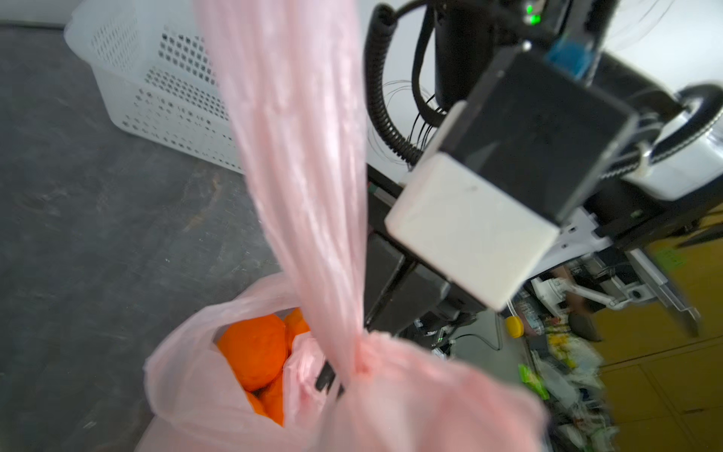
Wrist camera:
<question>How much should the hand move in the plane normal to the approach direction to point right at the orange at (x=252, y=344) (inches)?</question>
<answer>The gripper should go 4.3 inches to the left and 5.0 inches down.</answer>
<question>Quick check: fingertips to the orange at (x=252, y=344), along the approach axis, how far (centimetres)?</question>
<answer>11.7 centimetres forward.</answer>
